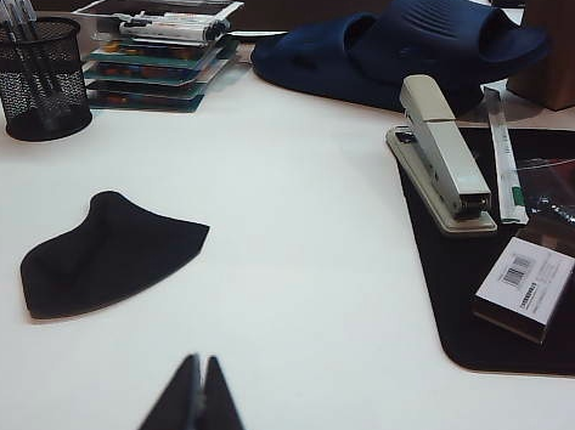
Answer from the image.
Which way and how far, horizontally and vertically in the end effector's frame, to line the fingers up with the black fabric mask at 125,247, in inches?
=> 3.3 in to the left / 6.7 in down
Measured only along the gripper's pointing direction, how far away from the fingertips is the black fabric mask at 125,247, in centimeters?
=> ~22.7 cm
